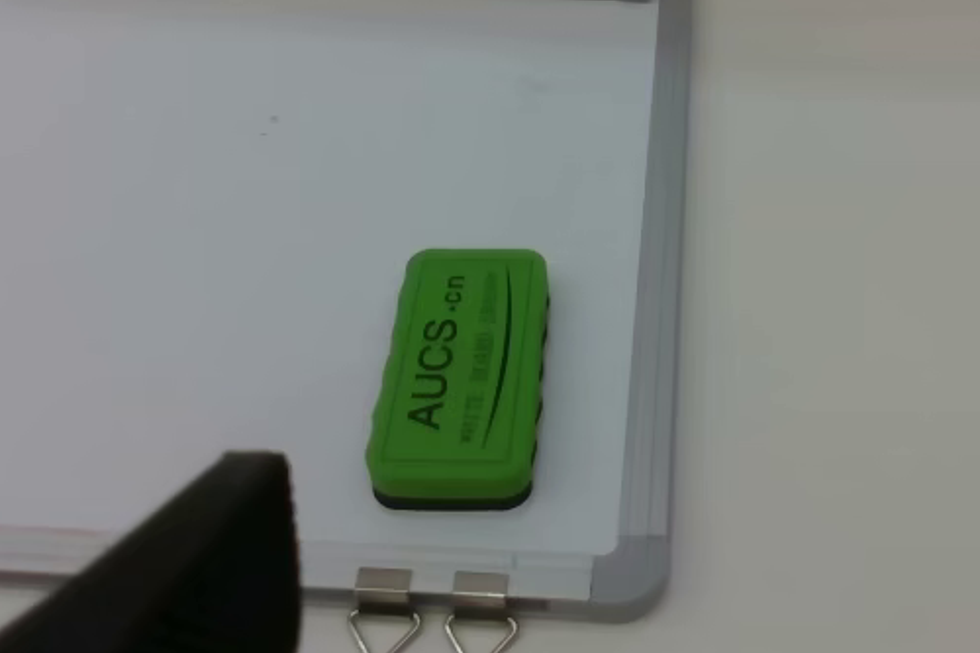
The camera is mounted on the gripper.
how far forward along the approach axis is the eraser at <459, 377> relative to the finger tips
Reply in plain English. The forward offset of the eraser at <459, 377> from the gripper's fingertips along the tool axis is 28.5 cm.
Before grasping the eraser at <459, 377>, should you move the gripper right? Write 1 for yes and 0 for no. 0
